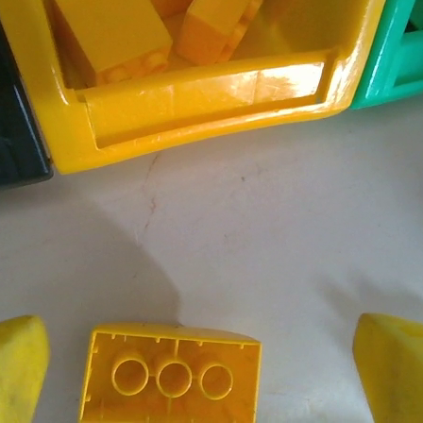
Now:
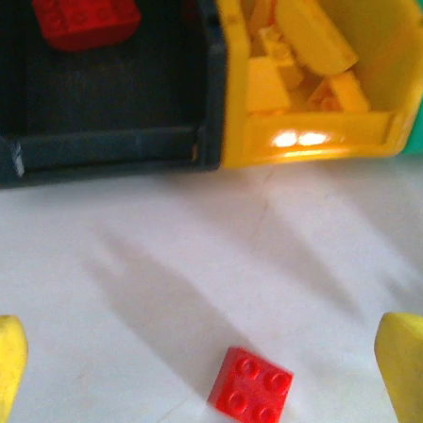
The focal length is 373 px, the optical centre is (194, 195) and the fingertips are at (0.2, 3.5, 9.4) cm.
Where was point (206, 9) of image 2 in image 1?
out of view
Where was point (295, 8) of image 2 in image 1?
out of view
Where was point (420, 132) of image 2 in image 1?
[377, 75]
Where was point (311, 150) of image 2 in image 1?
[204, 123]
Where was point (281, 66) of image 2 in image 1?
out of view
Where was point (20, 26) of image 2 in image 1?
out of view
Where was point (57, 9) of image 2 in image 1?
out of view
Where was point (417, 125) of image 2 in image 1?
[372, 64]
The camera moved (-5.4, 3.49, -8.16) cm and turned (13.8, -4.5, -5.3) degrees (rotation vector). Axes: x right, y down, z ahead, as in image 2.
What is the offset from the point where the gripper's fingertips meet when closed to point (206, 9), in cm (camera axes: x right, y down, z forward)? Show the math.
Same point in image 1: out of view, so can't triangulate
Depth by eye ≈ 18.5 cm
Right of the camera = (x - centre x) · depth / focal length = (206 - 194) · 18.5 / 373 = 0.6 cm
Down from the camera = (y - centre y) · depth / focal length = (9 - 195) · 18.5 / 373 = -9.2 cm
From the fingertips = (right, down, depth) - fingertips = (0.6, -9.2, 18.5) - (0.2, 3.5, 9.4) = (0.4, -12.7, 9.1) cm
Between the fingers? no
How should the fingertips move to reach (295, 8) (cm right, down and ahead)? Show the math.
Same point in image 1: out of view, so can't triangulate
Depth by eye ≈ 23.3 cm
Right of the camera = (x - centre x) · depth / focal length = (295 - 194) · 23.3 / 373 = 6.3 cm
Down from the camera = (y - centre y) · depth / focal length = (8 - 195) · 23.3 / 373 = -11.7 cm
From the fingertips = (right, down, depth) - fingertips = (6.3, -11.7, 23.3) - (0.2, 3.5, 9.4) = (6.1, -15.2, 13.9) cm
Between the fingers? no
